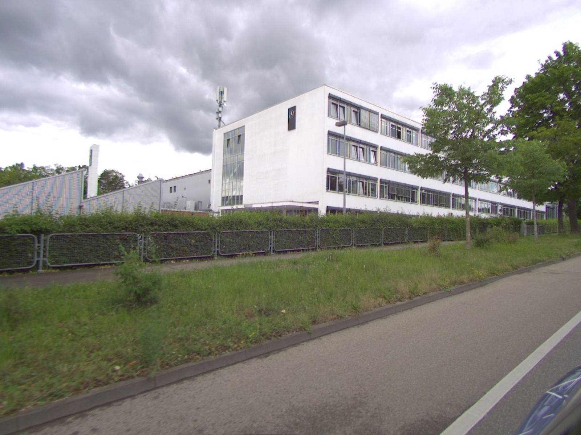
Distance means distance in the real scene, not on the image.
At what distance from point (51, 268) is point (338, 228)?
36.5ft

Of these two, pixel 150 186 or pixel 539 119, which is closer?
pixel 539 119

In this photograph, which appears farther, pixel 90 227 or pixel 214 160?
pixel 214 160

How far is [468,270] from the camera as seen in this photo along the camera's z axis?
875cm

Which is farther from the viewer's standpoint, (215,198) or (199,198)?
(199,198)

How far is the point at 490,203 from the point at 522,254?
184ft

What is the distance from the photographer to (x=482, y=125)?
12167mm

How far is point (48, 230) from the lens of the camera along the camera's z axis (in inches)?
340

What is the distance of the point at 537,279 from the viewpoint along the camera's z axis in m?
9.01

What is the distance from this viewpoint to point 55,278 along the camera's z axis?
7.43 m

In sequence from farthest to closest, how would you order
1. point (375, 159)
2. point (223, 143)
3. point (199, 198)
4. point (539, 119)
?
point (199, 198)
point (223, 143)
point (375, 159)
point (539, 119)

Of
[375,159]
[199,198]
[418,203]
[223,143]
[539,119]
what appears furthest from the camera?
[199,198]

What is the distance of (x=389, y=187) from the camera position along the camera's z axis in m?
43.4

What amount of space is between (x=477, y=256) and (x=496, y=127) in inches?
196

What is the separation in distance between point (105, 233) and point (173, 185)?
184 ft

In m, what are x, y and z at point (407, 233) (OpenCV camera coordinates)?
(6.46, 0.85, 20.42)

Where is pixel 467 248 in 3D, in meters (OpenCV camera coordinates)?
(6.01, 1.00, 12.67)

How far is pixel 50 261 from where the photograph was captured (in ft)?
30.2

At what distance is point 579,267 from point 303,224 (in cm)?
888

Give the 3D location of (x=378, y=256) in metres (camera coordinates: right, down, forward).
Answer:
(2.28, 0.98, 9.50)

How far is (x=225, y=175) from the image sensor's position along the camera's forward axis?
49.8m

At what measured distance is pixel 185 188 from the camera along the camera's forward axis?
5937 centimetres

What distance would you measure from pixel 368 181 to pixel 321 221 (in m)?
26.4
